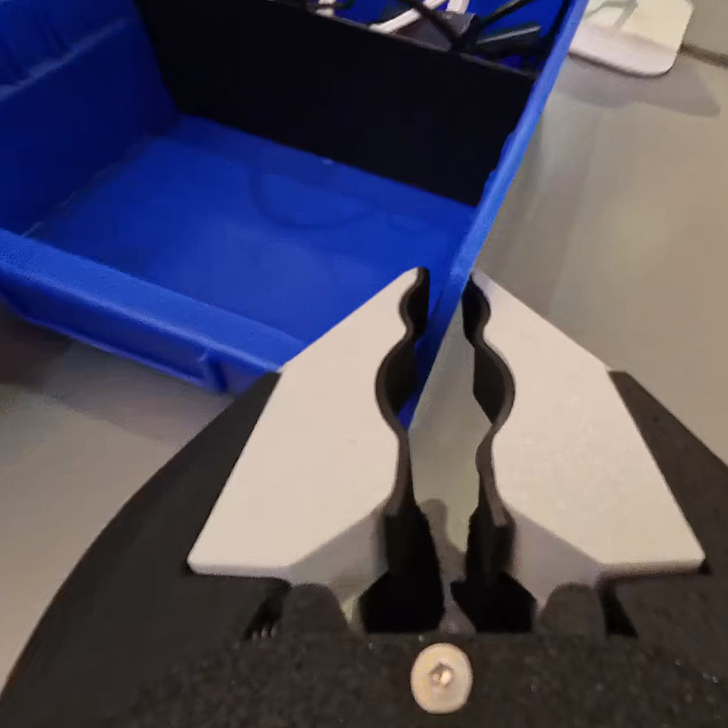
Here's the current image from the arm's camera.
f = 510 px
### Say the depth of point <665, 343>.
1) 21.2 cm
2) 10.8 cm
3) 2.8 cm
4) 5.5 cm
1)

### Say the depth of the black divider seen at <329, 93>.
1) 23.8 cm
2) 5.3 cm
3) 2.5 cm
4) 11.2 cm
1)

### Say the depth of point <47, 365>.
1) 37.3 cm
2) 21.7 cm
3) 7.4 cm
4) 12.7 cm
2)

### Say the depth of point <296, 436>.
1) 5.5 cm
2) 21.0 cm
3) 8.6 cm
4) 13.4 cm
3)

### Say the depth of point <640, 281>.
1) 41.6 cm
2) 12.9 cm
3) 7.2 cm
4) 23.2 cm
4)

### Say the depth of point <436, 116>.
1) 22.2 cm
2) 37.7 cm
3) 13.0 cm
1)

